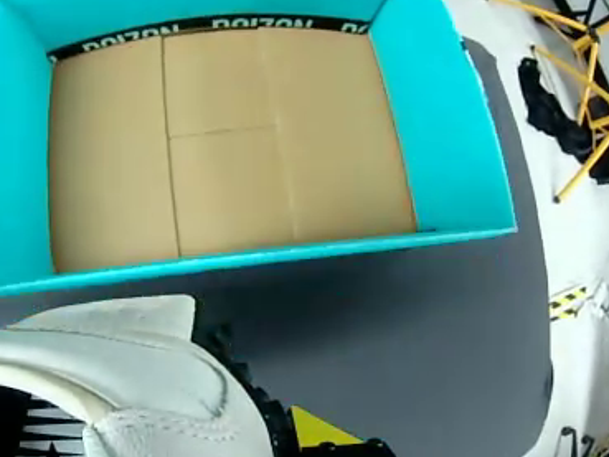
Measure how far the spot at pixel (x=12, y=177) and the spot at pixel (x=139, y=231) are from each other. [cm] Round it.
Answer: approx 14 cm
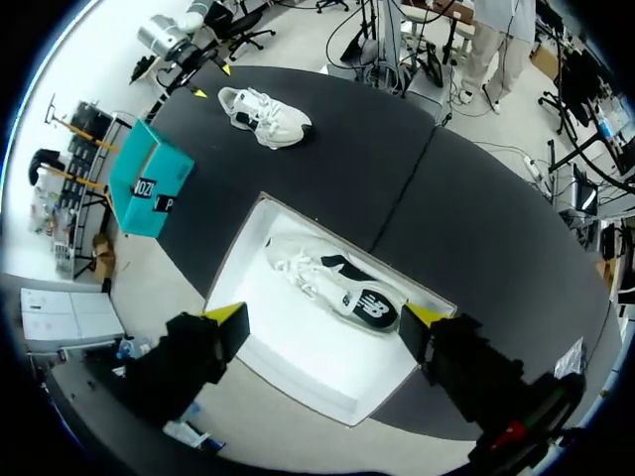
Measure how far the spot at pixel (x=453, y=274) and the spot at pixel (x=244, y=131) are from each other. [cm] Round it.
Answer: approx 63 cm
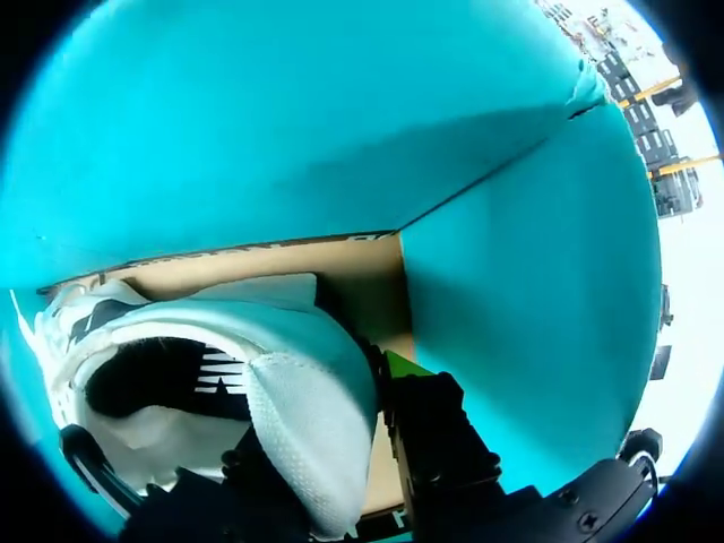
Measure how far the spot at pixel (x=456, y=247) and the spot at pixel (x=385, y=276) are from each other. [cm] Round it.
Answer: approx 7 cm
